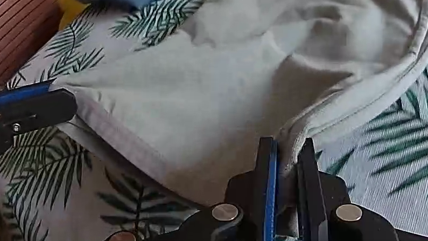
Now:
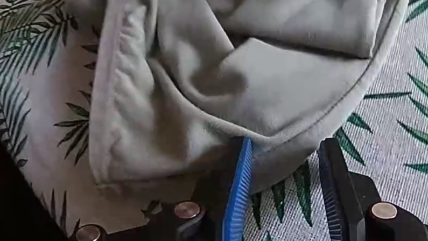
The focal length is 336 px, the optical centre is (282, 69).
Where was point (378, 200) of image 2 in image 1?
on the gripper
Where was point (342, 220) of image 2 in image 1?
on the gripper
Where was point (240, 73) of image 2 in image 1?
out of view
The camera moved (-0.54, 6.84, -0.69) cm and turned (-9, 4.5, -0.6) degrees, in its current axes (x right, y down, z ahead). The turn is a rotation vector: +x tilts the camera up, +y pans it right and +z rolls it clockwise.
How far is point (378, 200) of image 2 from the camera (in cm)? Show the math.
In image 1: it moves with the camera, so can't triangulate
Depth ≈ 8.4 cm
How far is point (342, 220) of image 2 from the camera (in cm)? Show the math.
In image 1: it moves with the camera, so can't triangulate
Depth ≈ 7.7 cm
